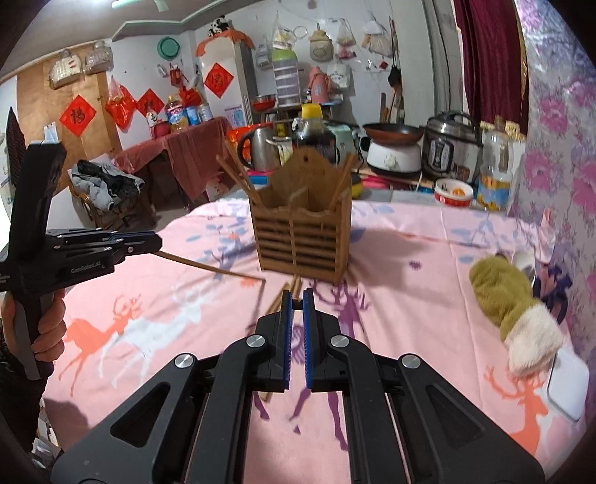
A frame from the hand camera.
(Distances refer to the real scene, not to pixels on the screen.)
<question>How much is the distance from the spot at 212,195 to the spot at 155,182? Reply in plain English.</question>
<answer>They're about 0.76 m apart.</answer>
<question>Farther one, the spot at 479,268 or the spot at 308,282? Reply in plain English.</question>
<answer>I'd go with the spot at 308,282.</answer>
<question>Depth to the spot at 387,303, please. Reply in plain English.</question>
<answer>Its depth is about 0.29 m.</answer>
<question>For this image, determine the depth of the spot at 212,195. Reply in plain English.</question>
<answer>Roughly 2.07 m from the viewpoint.</answer>
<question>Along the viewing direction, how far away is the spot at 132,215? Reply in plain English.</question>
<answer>1.82 m from the camera.</answer>
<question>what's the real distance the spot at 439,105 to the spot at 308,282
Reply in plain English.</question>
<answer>About 2.16 m.</answer>
